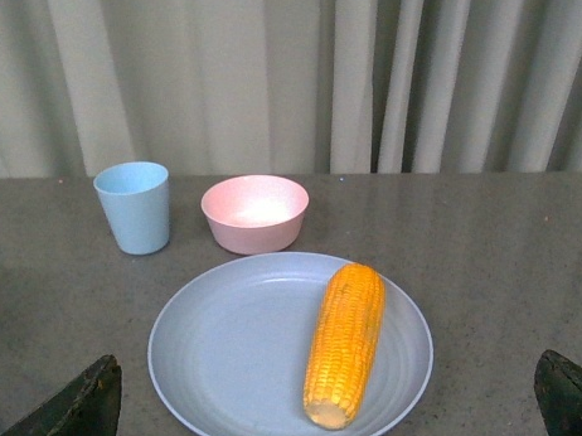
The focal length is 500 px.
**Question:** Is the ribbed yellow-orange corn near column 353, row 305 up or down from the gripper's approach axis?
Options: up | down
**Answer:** down

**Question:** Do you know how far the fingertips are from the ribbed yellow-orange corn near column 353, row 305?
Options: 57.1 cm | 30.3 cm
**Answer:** 30.3 cm

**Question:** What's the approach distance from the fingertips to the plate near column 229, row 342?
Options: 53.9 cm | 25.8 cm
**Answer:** 25.8 cm

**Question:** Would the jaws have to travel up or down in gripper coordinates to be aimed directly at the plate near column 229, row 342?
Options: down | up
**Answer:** down

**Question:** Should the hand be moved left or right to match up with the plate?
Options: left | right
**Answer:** left

